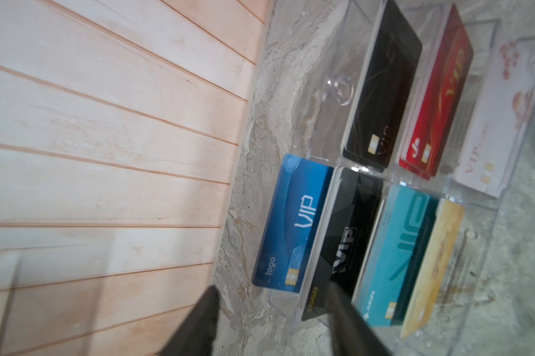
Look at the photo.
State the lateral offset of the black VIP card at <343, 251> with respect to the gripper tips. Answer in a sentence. Laterally, the black VIP card at <343, 251> lies away from the gripper tips by 0.05 m to the right.
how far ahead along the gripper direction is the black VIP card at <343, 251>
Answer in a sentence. In the pointing direction, the distance still to close between the jaws and the black VIP card at <343, 251> is 0.04 m.
